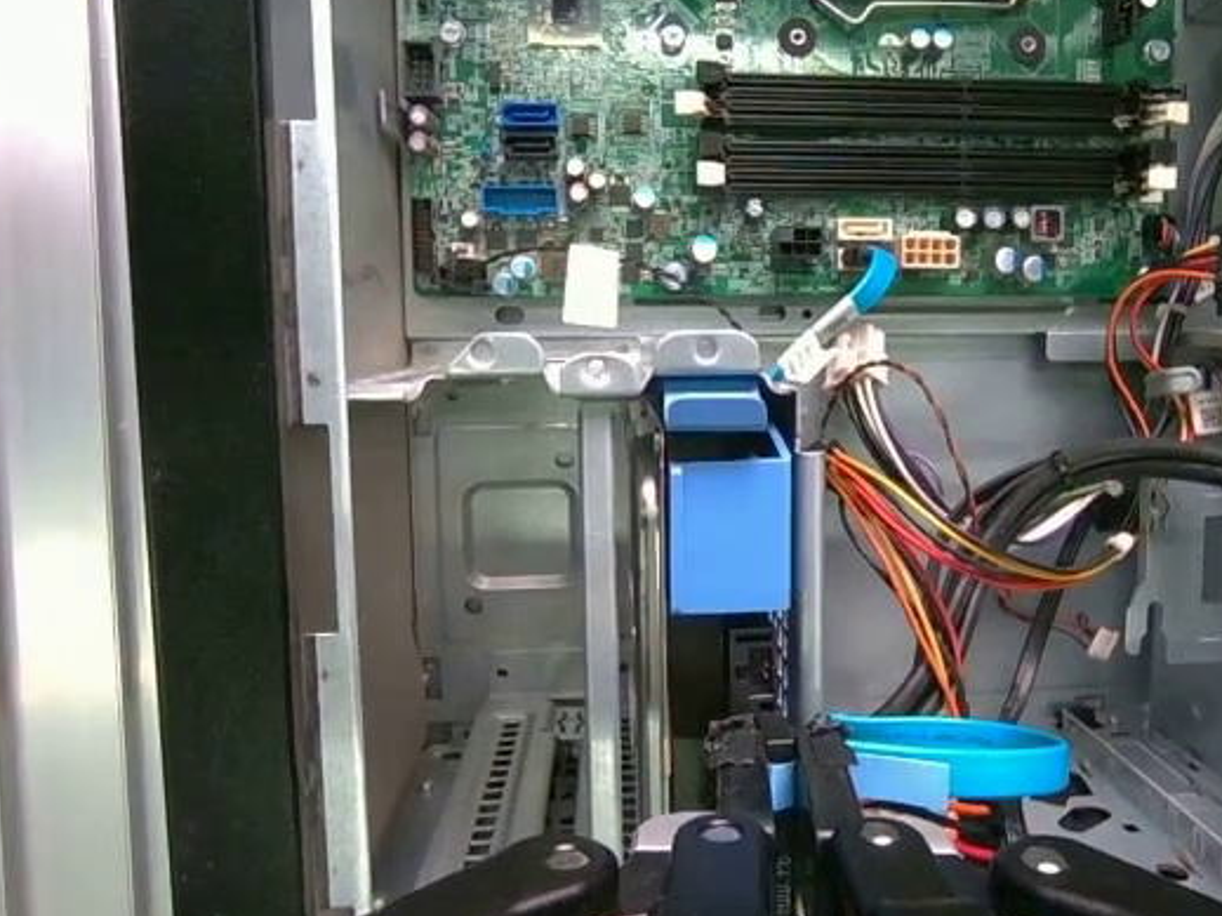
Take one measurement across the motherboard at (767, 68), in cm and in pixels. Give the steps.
Real size ≈ 24.6 cm
Edge pixels: (401, 68), (1171, 68)
Size in the image = 1171 - 401 = 770 px
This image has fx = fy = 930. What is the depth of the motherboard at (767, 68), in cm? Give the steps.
Distance = focal length × real size / size in the image = 930 × 24.6 / 770 = 29.7 cm
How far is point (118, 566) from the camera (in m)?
0.13
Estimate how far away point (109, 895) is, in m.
0.14
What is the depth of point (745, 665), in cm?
16.5
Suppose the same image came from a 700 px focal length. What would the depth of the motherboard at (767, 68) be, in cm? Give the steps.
Distance = focal length × real size / size in the image = 700 × 24.6 / 770 = 22.4 cm
